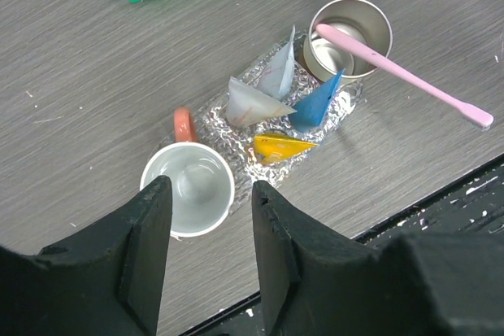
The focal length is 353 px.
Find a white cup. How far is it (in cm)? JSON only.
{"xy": [192, 167], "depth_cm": 39.0}
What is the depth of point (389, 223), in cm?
40.2
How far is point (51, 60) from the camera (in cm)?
42.5
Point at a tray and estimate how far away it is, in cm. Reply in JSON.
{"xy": [349, 99], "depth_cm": 40.1}
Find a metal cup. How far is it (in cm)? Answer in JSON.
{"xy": [380, 23], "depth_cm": 33.5}
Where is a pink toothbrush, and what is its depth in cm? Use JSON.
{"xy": [400, 71], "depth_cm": 30.2}
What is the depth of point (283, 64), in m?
0.272
